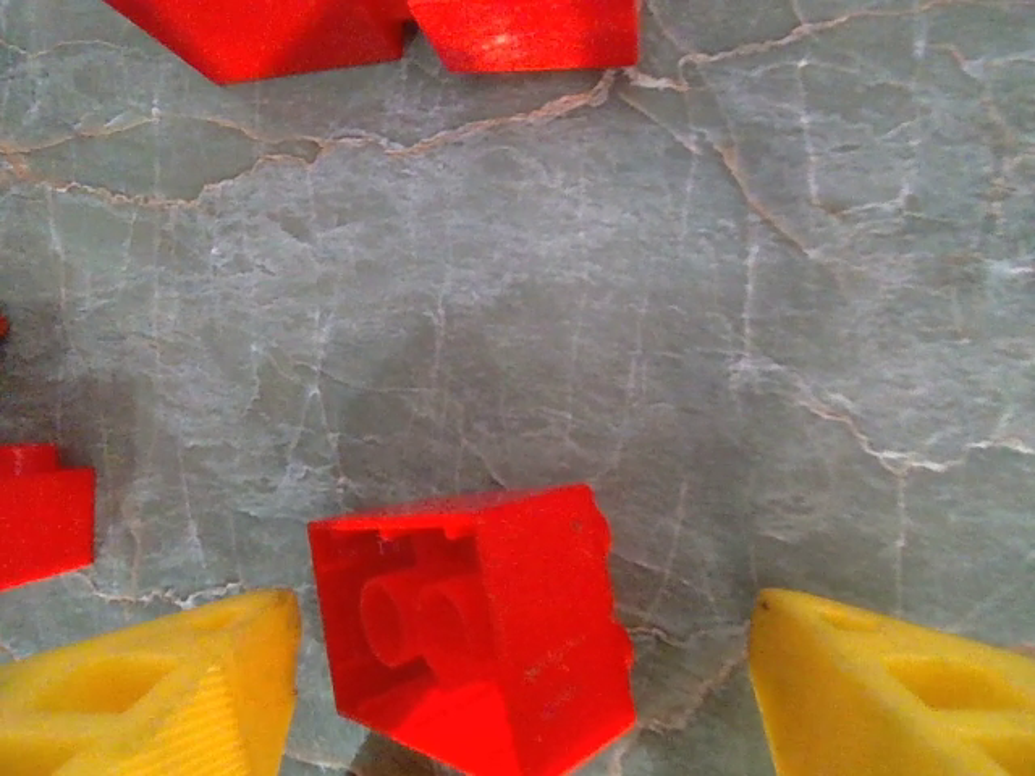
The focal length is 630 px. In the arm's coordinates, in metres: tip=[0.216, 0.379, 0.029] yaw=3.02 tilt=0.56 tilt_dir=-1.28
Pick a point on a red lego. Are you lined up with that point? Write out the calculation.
Red lego: at (471, 623)
Going straight down, the gripper lands at: (526, 620)
Gap right in the picture ≈ -0.003 m
Gap up in the picture ≈ 0.004 m
Picture right, in the arm's axes = (cos(yaw), sin(yaw)) = (cos(3.02), sin(3.02)) = (-0.993, 0.121)
Picture up, in the arm's axes = (-sin(yaw), cos(yaw)) = (-0.121, -0.993)
Move = gap right × picture right + gap up × picture up = -0.003 × (-0.993, 0.121) + 0.004 × (-0.121, -0.993) = (0.002, -0.004) m
Goal = tip + move = (0.216, 0.379) + (0.002, -0.004) = (0.218, 0.375) m
Length of the move = √(0.002² + (-0.004)²) = 0.004 m
Lined up (within 0.02 m)? 0.004 < 0.02, so yes
